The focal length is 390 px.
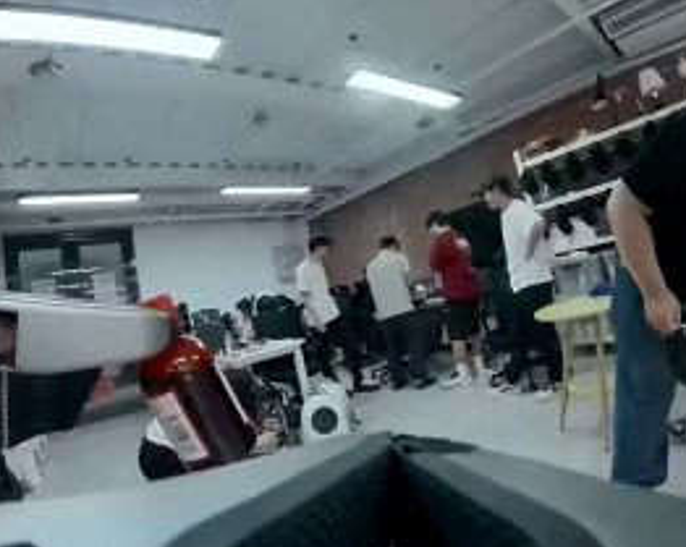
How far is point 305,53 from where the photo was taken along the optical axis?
9.197ft

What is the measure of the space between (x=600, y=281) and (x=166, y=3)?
381.8 centimetres

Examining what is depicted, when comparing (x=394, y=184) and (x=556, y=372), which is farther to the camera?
(x=394, y=184)

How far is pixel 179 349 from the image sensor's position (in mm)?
200

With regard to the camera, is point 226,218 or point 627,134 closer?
point 627,134

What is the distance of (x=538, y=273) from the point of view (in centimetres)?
248.2

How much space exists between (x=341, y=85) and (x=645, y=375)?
3302mm

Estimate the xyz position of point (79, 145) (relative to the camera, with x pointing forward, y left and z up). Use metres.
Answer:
(3.460, 2.620, 1.207)

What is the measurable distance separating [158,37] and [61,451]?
420.9cm

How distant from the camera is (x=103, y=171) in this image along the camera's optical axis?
4.15m

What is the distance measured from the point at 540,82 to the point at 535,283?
2525mm

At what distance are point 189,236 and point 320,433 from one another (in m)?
3.46

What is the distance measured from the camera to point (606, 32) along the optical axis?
2.44m

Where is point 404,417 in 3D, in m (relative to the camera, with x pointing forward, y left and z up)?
(3.056, -0.474, -1.155)

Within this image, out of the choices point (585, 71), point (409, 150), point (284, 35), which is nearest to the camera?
point (284, 35)

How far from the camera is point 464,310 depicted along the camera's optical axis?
11.562 feet

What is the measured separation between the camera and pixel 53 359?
0.504ft

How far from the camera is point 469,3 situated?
7.934 feet

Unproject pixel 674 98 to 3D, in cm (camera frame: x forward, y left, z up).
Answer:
(234.7, -264.3, 138.4)

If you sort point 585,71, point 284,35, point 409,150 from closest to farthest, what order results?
point 284,35 < point 585,71 < point 409,150

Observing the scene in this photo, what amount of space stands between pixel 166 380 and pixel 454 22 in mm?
3280

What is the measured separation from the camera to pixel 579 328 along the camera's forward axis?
3.20 metres

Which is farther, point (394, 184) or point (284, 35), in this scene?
point (394, 184)
